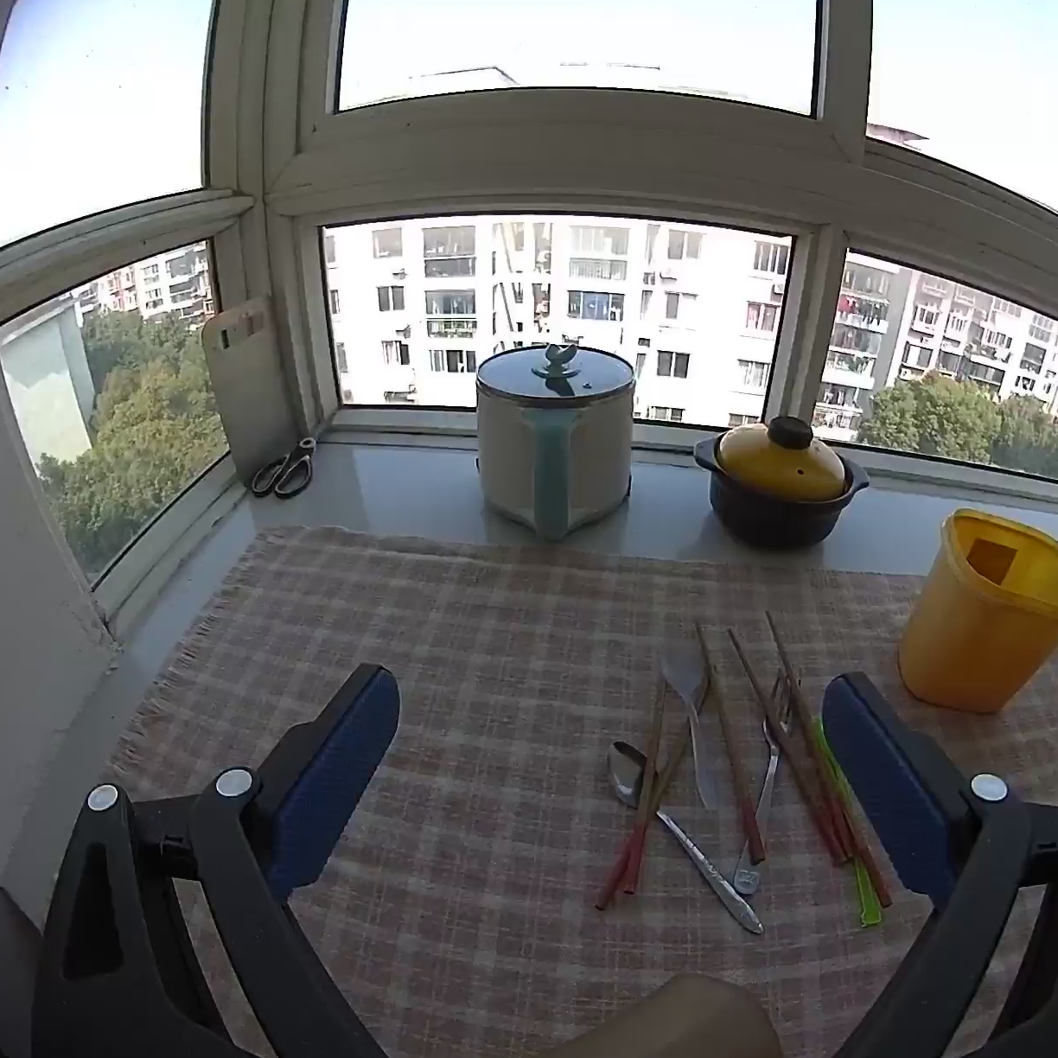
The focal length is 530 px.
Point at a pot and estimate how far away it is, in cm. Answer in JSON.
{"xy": [552, 404], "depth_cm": 47.6}
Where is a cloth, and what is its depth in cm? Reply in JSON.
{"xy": [452, 915], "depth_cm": 24.5}
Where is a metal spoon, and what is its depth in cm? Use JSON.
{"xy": [625, 760], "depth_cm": 33.6}
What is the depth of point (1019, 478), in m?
0.71
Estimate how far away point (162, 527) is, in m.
0.47
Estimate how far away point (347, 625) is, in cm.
43.0
